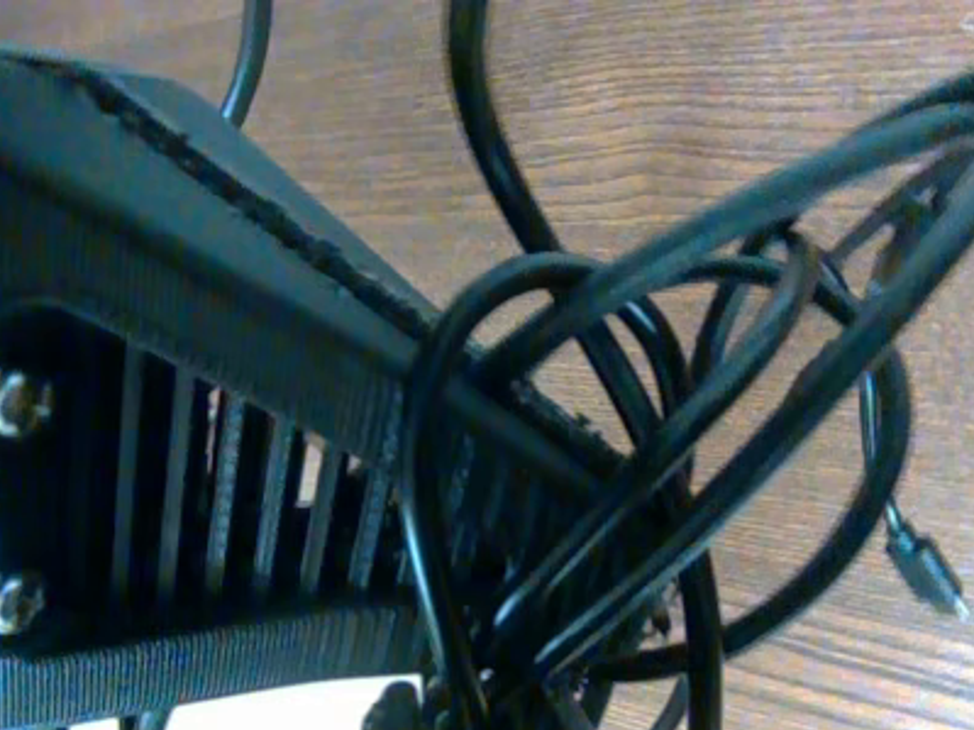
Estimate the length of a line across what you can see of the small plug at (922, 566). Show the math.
Actual size ≈ 3.1 cm
Edge pixels: (898, 529), (955, 614)
Apparent size = √((955 − 898)² + (614 − 529)²) = 102 px
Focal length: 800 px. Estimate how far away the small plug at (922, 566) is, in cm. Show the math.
Depth = focal length × actual size / apparent size = 800 × 3.1 / 102 = 24.3 cm
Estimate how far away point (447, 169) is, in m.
0.325
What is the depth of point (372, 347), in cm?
7.4
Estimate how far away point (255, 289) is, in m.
0.070
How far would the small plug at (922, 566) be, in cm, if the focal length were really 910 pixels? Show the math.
Depth = focal length × actual size / apparent size = 910 × 3.1 / 102 = 27.7 cm
